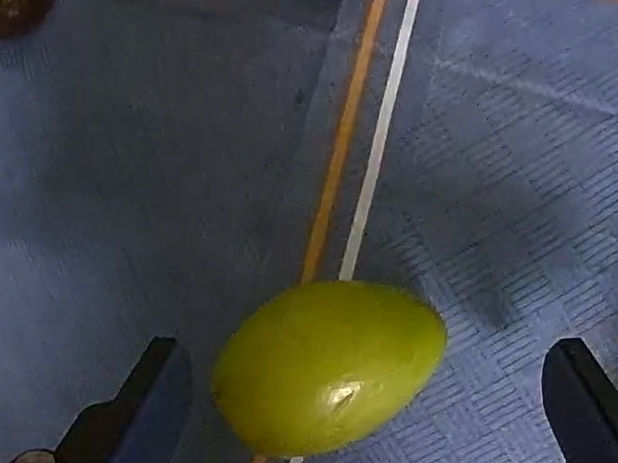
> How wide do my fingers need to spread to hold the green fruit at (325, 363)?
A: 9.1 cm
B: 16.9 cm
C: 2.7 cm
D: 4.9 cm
D
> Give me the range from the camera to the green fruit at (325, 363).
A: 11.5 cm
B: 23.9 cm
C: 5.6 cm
A
